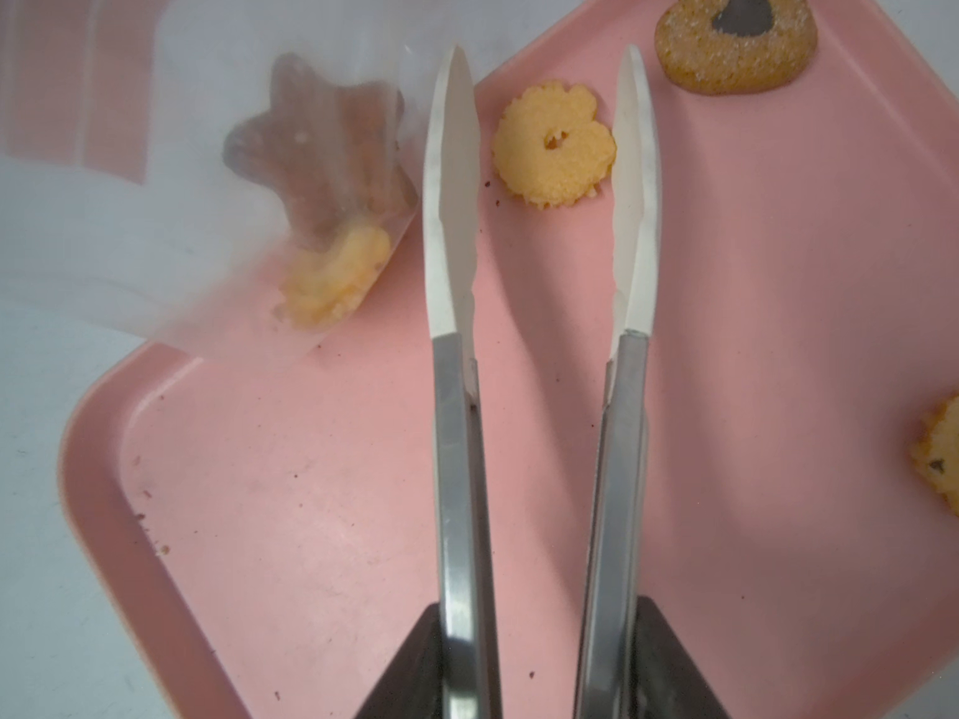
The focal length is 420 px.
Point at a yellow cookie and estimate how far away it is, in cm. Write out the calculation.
Pixel: (337, 271)
Edge pixels: (296, 327), (368, 221)
Size in pixels = √((368 - 296)² + (327 - 221)²) = 128 px
Actual size ≈ 4.4 cm
Distance from the camera = focal length × actual size / size in pixels = 420 × 4.4 / 128 = 14.4 cm
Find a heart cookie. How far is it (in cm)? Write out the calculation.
Pixel: (732, 57)
Edge pixels: (655, 47), (816, 47)
Size in pixels = 816 - 655 = 161 px
Actual size ≈ 5.6 cm
Distance from the camera = focal length × actual size / size in pixels = 420 × 5.6 / 161 = 14.6 cm
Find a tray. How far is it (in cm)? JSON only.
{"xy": [337, 517], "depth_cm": 14.6}
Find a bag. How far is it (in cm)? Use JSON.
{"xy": [79, 212], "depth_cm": 16.0}
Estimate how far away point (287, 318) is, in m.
0.151
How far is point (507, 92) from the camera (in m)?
0.159
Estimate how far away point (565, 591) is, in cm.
13.8
